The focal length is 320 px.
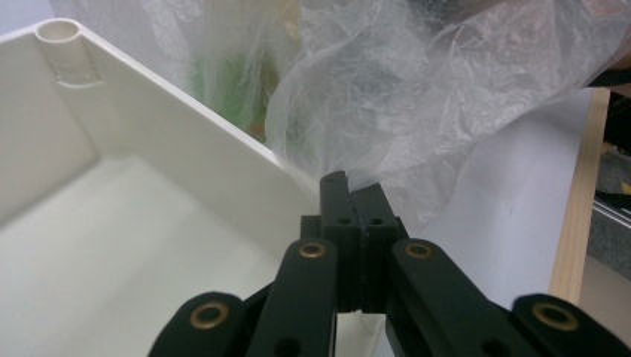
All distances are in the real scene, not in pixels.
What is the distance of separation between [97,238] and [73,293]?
0.097ft

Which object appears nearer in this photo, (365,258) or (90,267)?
(365,258)

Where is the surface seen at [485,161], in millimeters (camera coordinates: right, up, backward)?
(140, 14, -265)

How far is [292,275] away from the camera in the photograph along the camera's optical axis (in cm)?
6.4

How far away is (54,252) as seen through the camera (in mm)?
170

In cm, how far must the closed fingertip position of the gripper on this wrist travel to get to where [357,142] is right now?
2.2

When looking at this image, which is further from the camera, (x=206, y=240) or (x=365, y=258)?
(x=206, y=240)

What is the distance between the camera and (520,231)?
232 mm

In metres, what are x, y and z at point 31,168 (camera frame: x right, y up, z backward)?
(-0.154, 0.005, -0.174)

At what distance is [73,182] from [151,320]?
98 millimetres

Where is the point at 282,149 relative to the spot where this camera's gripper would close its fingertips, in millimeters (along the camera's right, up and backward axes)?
(-22, 18, -4)

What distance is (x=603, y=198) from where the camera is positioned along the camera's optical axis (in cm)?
114.1

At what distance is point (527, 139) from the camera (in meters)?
0.291

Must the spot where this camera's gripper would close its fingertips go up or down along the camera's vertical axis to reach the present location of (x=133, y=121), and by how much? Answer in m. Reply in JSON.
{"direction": "up", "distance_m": 0.039}

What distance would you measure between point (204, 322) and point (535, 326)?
5.5 centimetres

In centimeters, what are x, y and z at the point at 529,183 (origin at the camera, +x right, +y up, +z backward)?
(17.3, -0.4, -26.0)

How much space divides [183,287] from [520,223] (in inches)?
9.09

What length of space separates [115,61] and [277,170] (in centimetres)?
10.2

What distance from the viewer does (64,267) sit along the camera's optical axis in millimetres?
167

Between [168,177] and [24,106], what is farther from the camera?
[168,177]

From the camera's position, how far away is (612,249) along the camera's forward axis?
104.1 cm

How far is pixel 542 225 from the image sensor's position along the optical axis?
238 millimetres

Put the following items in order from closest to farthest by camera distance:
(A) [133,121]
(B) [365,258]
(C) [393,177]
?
(B) [365,258] < (C) [393,177] < (A) [133,121]

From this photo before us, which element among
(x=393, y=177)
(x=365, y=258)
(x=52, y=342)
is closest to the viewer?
(x=365, y=258)

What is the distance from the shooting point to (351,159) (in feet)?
0.375

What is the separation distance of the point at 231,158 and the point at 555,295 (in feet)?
0.735

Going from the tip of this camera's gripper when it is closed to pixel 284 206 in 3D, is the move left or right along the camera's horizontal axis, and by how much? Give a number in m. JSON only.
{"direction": "left", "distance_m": 0.023}
